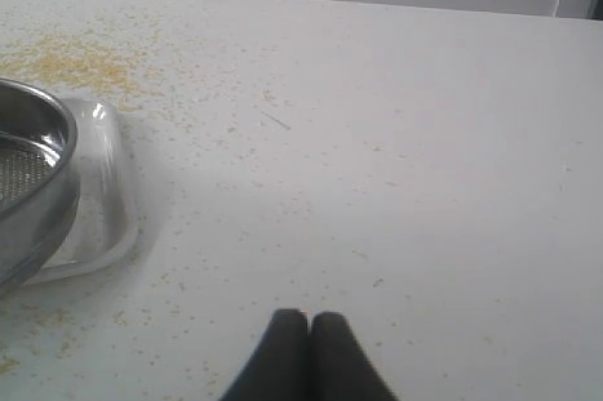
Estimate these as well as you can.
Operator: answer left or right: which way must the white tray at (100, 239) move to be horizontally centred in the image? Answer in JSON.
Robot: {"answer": "right"}
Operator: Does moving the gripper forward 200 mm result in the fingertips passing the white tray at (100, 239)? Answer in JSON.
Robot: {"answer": false}
